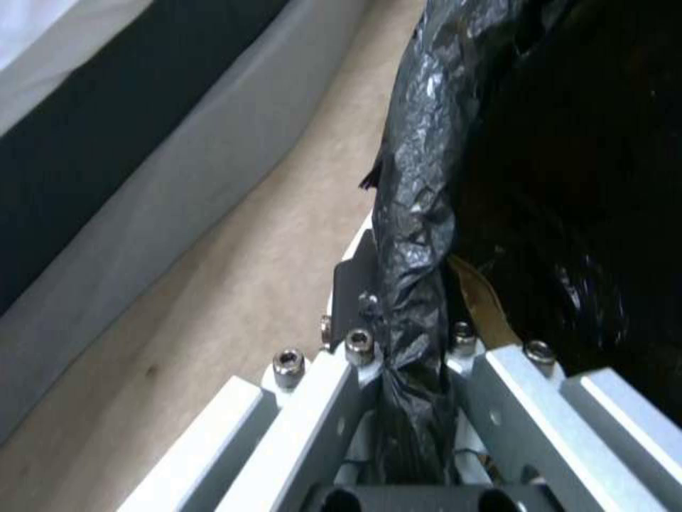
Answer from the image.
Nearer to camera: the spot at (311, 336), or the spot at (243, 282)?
the spot at (311, 336)
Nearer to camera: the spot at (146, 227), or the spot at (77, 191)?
the spot at (77, 191)
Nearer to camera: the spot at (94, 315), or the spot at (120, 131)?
the spot at (120, 131)
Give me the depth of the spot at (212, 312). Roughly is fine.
~572 millimetres
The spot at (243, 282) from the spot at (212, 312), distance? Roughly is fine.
~62 millimetres
